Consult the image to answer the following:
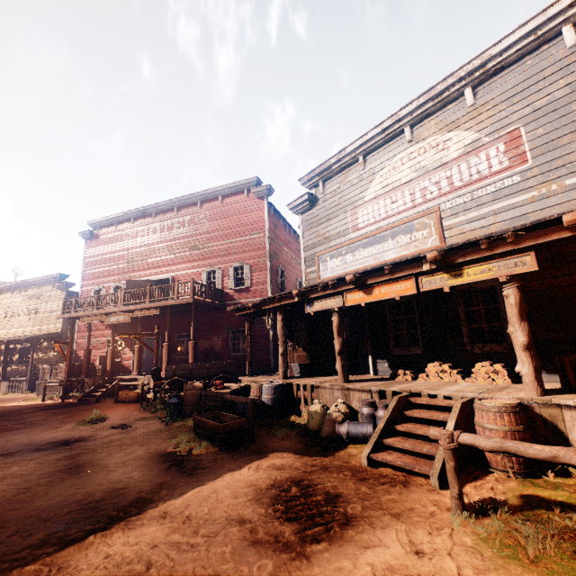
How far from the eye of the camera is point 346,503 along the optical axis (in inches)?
148

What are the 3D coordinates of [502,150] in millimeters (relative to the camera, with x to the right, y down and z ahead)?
(5147, -3291, 6906)

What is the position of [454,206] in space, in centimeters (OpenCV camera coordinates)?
(442, -216, 762)

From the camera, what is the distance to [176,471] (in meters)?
5.11

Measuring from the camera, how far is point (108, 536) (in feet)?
10.8

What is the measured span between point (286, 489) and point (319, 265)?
559 centimetres

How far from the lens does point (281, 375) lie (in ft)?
30.9

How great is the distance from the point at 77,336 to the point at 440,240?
25100mm

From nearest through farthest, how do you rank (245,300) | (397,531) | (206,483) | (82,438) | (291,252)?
1. (397,531)
2. (206,483)
3. (82,438)
4. (245,300)
5. (291,252)

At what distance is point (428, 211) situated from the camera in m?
6.09

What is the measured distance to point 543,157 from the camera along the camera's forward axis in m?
6.32

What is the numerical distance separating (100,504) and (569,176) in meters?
10.2

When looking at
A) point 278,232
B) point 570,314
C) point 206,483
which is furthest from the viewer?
point 278,232

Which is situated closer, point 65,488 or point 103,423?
point 65,488

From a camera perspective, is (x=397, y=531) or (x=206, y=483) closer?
(x=397, y=531)

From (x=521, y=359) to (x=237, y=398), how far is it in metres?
5.92

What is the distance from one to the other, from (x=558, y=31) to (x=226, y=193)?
54.1ft

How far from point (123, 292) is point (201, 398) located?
1076cm

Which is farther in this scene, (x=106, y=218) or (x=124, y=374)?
(x=106, y=218)

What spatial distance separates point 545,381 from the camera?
5926mm

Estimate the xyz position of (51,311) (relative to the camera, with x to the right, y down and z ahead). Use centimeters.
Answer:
(-1888, 191, 2302)

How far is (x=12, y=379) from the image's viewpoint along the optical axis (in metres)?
20.2

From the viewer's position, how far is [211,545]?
307 centimetres
